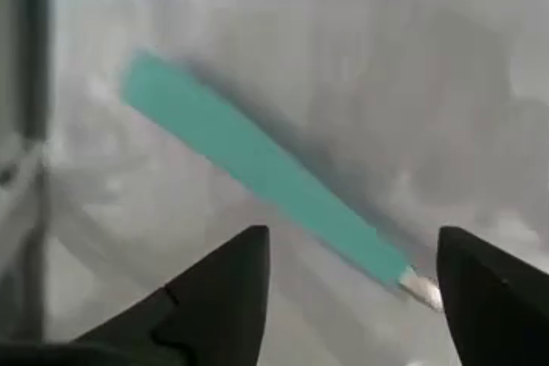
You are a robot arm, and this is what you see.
From the end effector fingertips to the teal-handled spoon it is 6.1cm.
